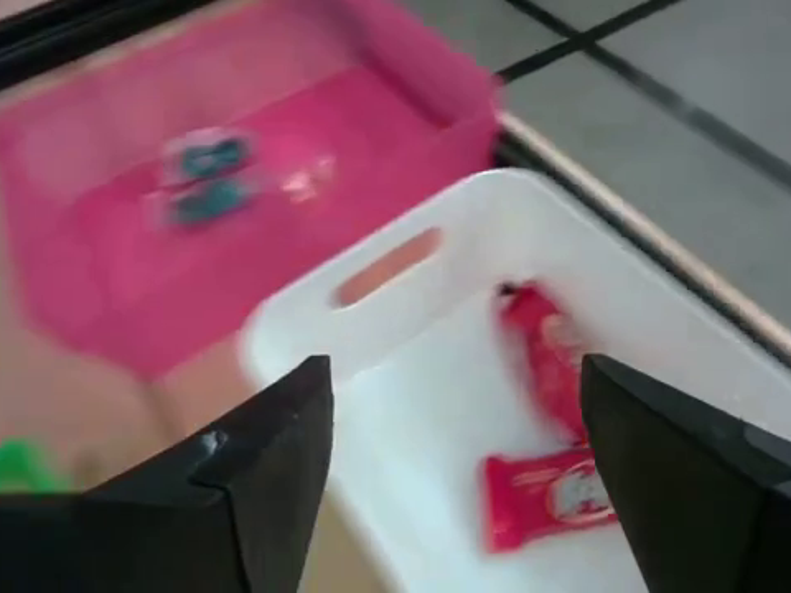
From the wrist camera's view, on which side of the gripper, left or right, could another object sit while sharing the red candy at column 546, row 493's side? right
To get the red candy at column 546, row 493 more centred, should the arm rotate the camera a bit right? yes
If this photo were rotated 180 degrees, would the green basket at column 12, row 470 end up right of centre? yes
